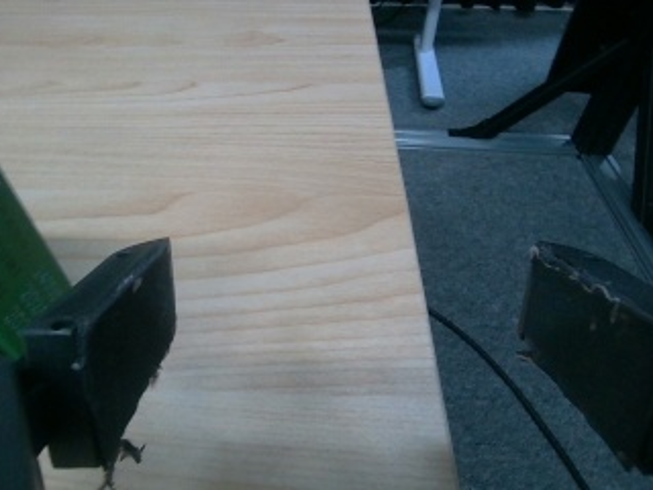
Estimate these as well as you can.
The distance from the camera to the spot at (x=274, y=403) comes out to 5 inches.
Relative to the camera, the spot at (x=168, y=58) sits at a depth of 11 inches.
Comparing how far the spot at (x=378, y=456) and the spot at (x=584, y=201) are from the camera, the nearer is the spot at (x=378, y=456).
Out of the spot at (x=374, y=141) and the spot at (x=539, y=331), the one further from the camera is the spot at (x=374, y=141).
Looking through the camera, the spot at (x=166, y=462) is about 4 inches away.
